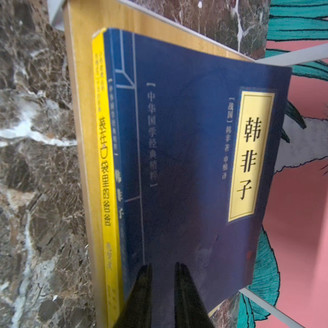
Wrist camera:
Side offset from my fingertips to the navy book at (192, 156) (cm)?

1.9 right

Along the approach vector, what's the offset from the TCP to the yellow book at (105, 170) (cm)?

3.1

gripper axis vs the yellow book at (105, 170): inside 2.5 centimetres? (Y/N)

N

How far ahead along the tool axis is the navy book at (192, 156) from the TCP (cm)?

4.1

